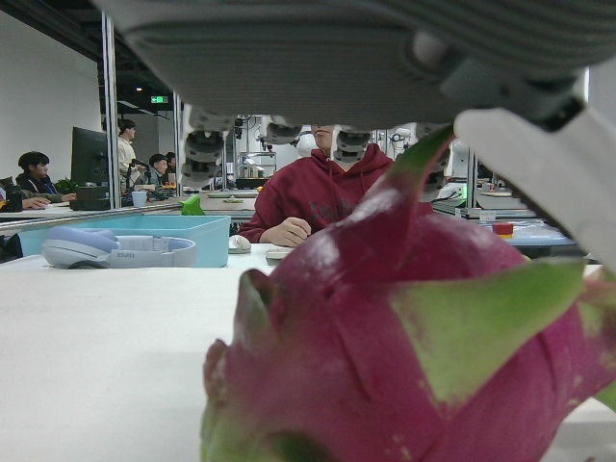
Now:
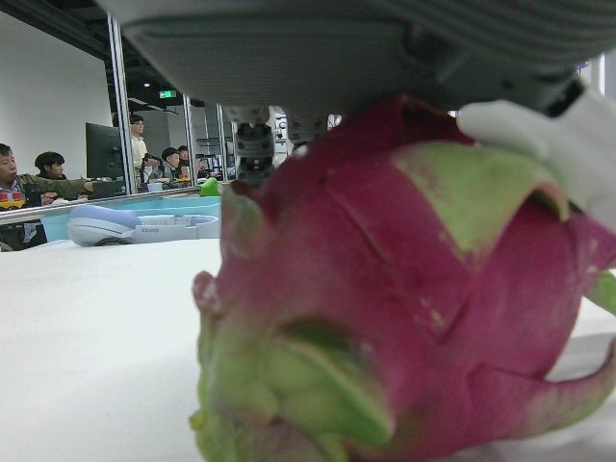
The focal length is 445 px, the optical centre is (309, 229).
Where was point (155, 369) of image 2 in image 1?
[109, 429]
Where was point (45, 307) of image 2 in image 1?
[9, 344]
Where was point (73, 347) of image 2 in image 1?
[31, 397]
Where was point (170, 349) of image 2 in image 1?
[127, 405]
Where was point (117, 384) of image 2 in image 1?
[69, 446]
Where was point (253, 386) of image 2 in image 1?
out of view
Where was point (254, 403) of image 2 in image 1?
out of view
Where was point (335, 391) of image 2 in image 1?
out of view
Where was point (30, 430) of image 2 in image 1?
out of view
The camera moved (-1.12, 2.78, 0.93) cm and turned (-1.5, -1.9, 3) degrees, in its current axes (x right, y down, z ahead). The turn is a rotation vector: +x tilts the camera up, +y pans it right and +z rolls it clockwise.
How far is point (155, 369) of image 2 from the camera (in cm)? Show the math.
Same point in image 1: (109, 429)
Lens distortion: small
With the camera's turn undone = (109, 429) rotated by (1.5, 1.9, -3) degrees = (139, 422)
Shift in y = 422 - 369 = 53 px
Pixels from centre = 422 - 229 = 193 px
Depth = (focal length × move down - pixels from centre × move ahead) / shift = (445 × 2.78 - 193 × 0.93) / 53 = (1237.1 - 179.49) / 53 = 1057.61 / 53 = 20.0 cm
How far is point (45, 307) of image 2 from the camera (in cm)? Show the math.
Same point in image 1: (9, 344)
Lens distortion: small
With the camera's turn undone = (9, 344) rotated by (1.5, 1.9, -3) degrees = (38, 344)
Shift in y = 344 - 307 = 37 px
Pixels from centre = 344 - 229 = 115 px
Depth = (focal length × move down - pixels from centre × move ahead) / shift = (445 × 2.78 - 115 × 0.93) / 37 = (1237.1 - 106.95) / 37 = 1130.15 / 37 = 30.5 cm
